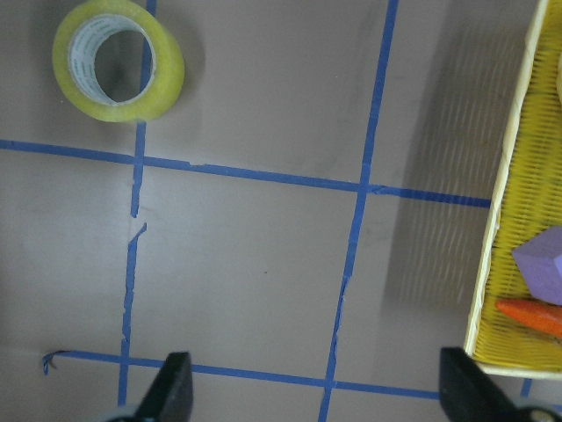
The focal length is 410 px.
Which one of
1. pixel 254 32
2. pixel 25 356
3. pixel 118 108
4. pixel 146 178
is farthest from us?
pixel 25 356

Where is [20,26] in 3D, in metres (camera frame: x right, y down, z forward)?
(-0.269, -0.191, 0.416)

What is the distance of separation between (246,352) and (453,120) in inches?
13.63

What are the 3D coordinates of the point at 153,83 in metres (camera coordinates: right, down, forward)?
(-0.119, -0.119, 0.377)

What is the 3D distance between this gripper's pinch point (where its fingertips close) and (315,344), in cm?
33.0

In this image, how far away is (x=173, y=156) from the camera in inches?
17.21

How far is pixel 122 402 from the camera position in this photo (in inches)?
19.32

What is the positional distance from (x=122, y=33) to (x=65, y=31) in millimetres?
60

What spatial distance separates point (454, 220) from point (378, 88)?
166 millimetres

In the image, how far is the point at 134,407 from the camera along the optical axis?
19.37 inches

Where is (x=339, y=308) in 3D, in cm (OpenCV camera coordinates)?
(6.6, 10.9, 46.7)

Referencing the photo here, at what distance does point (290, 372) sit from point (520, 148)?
356 mm

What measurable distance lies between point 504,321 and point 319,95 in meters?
0.32

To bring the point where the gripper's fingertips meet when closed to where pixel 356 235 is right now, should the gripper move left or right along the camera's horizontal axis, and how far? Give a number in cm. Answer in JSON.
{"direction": "right", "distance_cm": 7.1}

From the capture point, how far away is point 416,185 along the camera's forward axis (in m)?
0.44

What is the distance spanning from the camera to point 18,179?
17.43 inches

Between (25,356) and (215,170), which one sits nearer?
(215,170)

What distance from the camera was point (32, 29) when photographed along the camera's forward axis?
41.7 cm

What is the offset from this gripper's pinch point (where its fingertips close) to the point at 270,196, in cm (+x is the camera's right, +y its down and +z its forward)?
(-2.5, -7.5, 28.4)

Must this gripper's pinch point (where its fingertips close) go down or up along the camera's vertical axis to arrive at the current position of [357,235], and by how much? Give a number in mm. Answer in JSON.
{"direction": "up", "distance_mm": 33}

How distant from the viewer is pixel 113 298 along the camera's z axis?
466 millimetres

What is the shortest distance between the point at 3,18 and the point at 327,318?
0.47 m

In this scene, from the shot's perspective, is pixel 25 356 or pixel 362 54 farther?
pixel 25 356

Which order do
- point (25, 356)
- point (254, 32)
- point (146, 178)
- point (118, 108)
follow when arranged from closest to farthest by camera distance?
point (118, 108)
point (254, 32)
point (146, 178)
point (25, 356)

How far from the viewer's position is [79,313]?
18.51 inches

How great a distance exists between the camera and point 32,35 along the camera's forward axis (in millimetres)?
418

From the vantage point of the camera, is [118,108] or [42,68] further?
[42,68]
